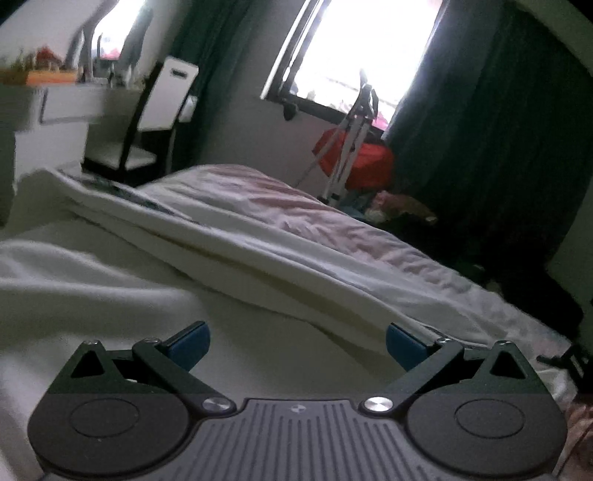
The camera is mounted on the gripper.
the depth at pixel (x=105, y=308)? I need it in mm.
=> Depth: 167 mm.
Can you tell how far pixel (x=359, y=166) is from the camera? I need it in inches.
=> About 49.8 in from the camera.
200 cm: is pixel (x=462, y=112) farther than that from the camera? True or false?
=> false
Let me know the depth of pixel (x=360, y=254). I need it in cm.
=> The camera is 53.7 cm from pixel (x=360, y=254).
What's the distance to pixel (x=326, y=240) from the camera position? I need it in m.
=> I'd estimate 0.514 m.
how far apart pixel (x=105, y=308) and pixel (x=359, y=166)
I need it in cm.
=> roughly 127.4 cm
